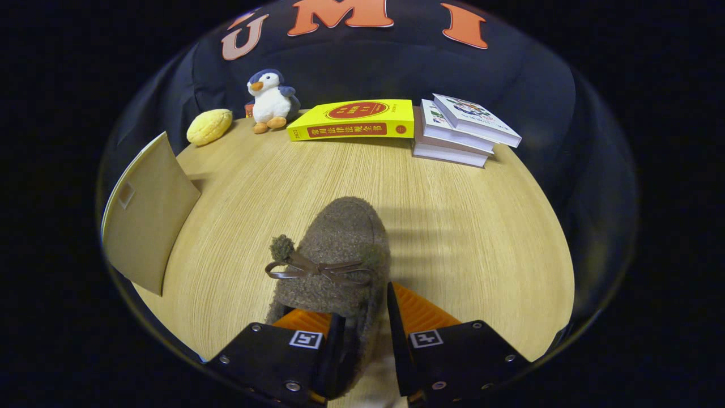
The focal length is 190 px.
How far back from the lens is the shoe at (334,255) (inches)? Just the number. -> 5.2
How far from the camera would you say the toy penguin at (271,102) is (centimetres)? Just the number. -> 35.7
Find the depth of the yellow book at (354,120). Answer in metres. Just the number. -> 0.309
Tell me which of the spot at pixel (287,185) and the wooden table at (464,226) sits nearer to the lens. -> wooden table at (464,226)
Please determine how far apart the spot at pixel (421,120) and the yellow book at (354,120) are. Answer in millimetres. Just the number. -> 160
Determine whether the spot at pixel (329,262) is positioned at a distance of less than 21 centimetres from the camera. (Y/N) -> Y
